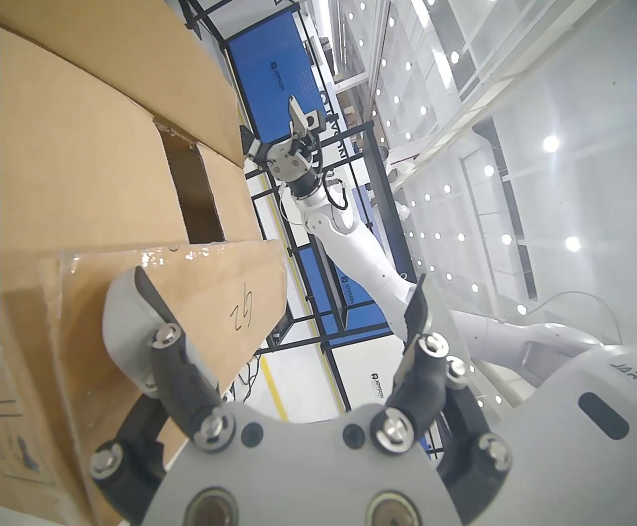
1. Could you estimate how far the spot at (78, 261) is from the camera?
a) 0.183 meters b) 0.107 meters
b) 0.107 meters
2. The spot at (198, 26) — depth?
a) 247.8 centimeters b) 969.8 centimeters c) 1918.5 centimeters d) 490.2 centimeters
a) 247.8 centimeters
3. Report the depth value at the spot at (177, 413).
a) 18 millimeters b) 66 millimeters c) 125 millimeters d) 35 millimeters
b) 66 millimeters
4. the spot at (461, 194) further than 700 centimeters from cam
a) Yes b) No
b) No
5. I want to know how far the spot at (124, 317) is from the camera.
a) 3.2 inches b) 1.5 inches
a) 3.2 inches
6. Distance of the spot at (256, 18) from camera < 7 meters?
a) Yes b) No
a) Yes
